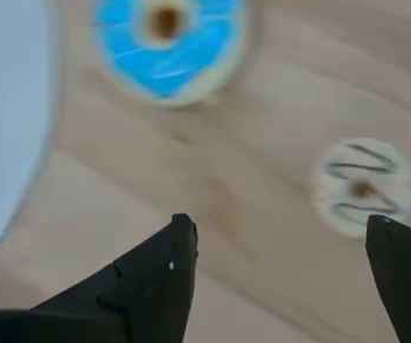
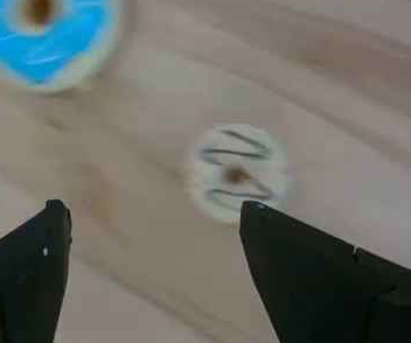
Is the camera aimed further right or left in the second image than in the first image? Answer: Right
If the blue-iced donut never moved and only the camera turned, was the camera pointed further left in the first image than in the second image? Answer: Yes
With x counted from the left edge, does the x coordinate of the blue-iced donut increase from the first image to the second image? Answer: No
